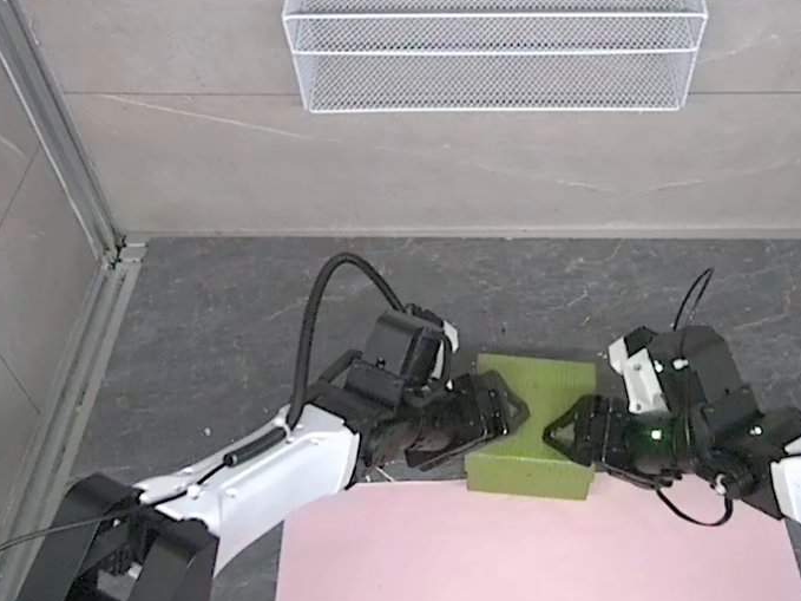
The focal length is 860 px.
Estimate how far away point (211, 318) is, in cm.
114.3
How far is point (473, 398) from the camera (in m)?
0.810
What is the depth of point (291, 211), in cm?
123.6
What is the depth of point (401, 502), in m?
0.976
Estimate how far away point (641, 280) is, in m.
1.186
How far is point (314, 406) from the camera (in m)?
0.659
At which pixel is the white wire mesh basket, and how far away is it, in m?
(564, 43), 0.954 m
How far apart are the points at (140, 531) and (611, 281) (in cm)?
79.8
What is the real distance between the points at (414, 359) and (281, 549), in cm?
33.4
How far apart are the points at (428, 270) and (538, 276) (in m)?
0.153
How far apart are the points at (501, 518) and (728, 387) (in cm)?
36.0
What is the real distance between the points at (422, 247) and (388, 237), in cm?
5.5
